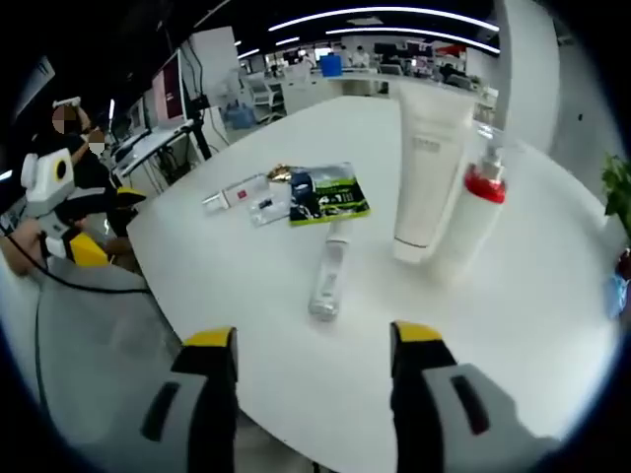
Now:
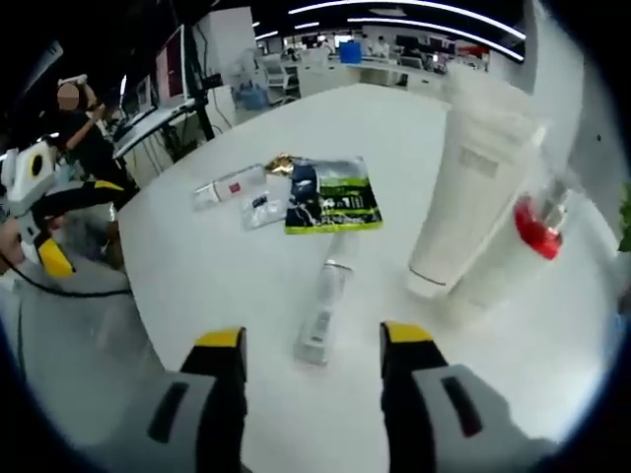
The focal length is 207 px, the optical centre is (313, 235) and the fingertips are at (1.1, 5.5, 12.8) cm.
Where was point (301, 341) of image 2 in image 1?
[313, 301]
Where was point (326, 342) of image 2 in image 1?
[335, 297]
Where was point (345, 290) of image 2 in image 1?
[345, 264]
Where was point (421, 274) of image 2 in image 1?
[404, 240]
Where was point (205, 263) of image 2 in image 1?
[222, 257]
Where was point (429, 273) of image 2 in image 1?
[410, 238]
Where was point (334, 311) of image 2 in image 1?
[339, 275]
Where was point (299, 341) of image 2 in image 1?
[311, 302]
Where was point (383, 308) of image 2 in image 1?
[378, 275]
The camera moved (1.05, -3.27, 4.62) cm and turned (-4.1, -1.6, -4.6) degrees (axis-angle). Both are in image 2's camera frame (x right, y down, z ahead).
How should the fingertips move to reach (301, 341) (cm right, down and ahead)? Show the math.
Match in image 1: (313, 301)
Lens distortion: too large to triangulate
Depth ~ 13.9 cm
Right of the camera ~ -0.9 cm
Down from the camera ~ 7.9 cm
From the fingertips = (right, down, depth) - fingertips = (-0.9, 7.9, 13.9) - (1.1, 5.5, 12.8) = (-2.0, 2.4, 1.1) cm
If I closed now, would that point be between the fingertips? no
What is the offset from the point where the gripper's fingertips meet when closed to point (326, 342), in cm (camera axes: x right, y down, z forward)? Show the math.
Match in image 1: (335, 297)
Lens distortion: too large to triangulate
Depth ~ 13.4 cm
Right of the camera ~ 0.9 cm
Down from the camera ~ 7.7 cm
From the fingertips = (right, down, depth) - fingertips = (0.9, 7.7, 13.4) - (1.1, 5.5, 12.8) = (-0.2, 2.2, 0.6) cm
If I closed now, would that point be between the fingertips? no
